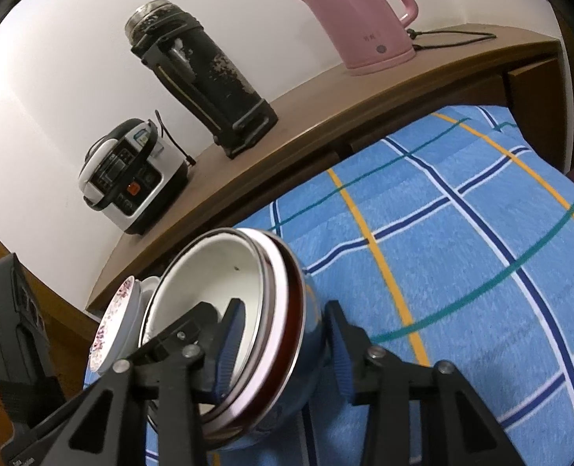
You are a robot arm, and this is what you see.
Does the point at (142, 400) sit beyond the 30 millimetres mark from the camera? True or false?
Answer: true
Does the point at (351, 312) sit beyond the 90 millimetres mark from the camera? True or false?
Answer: true
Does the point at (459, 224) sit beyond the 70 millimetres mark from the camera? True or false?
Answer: true
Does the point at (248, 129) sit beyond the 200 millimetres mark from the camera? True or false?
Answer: true
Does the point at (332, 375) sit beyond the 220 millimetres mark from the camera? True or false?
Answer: false
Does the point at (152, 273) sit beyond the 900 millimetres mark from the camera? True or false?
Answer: false
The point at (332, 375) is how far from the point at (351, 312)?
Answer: approximately 42 millimetres
